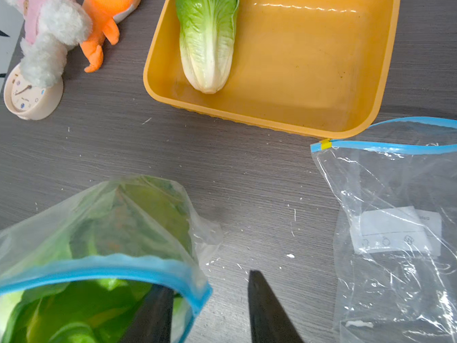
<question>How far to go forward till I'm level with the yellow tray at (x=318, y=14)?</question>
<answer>37.9 cm</answer>
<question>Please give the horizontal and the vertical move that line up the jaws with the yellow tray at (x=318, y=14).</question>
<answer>16.8 cm to the right, 10.9 cm up</answer>
